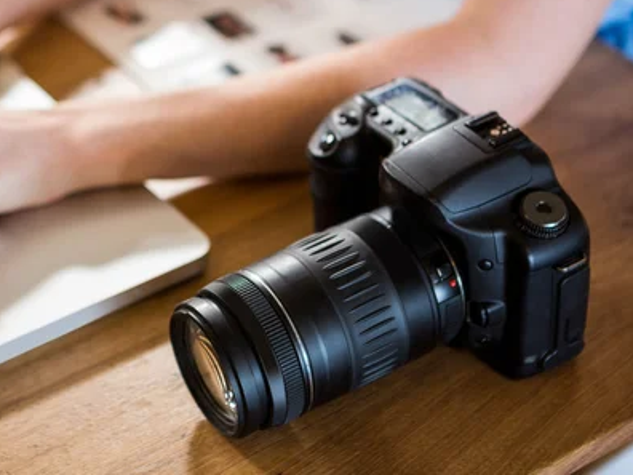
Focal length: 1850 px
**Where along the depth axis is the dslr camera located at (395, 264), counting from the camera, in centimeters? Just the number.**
76.6

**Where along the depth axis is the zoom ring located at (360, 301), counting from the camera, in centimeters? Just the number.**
75.7

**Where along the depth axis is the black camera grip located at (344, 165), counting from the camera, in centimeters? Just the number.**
80.9

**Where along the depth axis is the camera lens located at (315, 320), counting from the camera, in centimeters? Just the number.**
74.9

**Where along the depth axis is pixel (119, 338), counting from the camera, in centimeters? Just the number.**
82.0

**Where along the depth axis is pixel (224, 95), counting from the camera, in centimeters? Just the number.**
91.6

